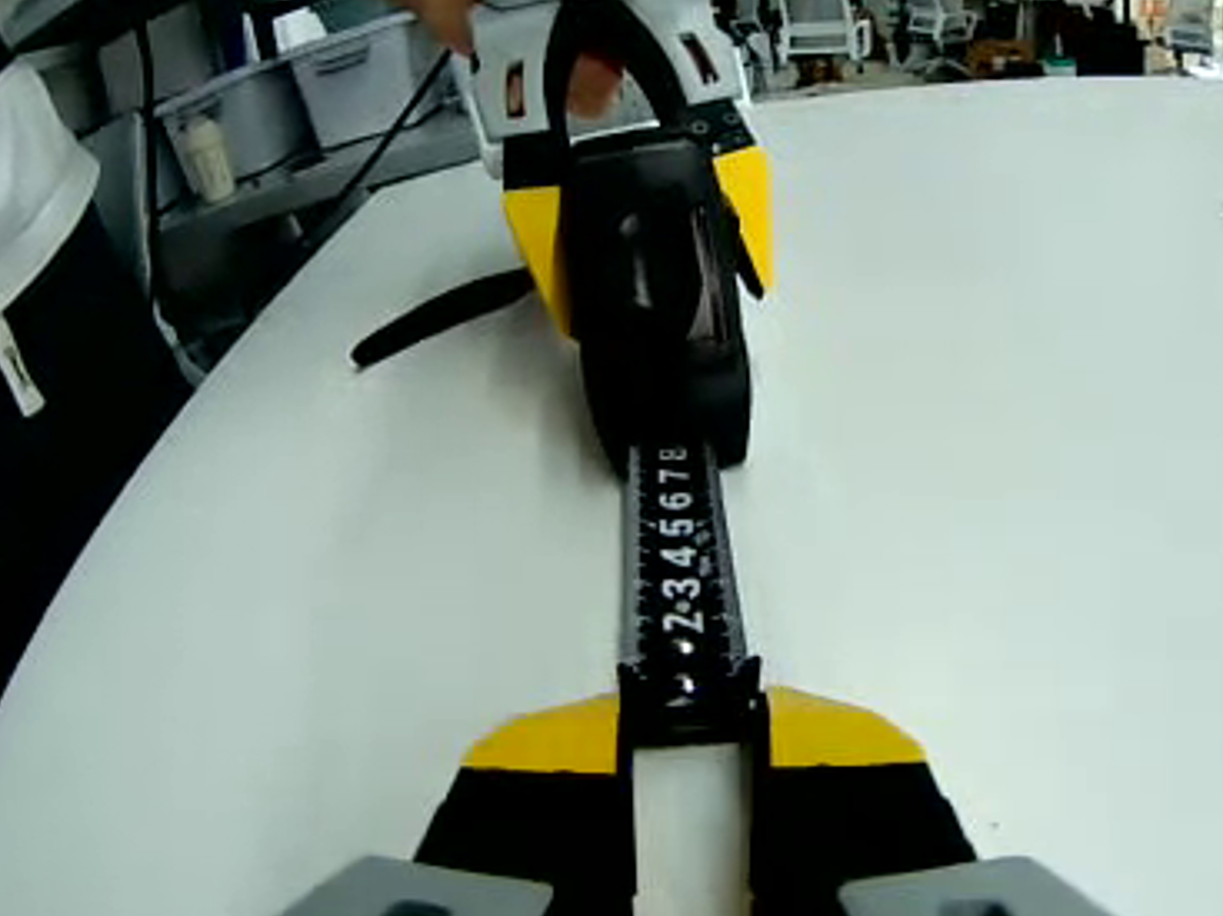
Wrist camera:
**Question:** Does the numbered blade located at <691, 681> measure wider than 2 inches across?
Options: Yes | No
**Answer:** No

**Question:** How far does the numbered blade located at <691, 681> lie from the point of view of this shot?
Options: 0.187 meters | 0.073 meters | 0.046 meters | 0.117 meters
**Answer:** 0.117 meters

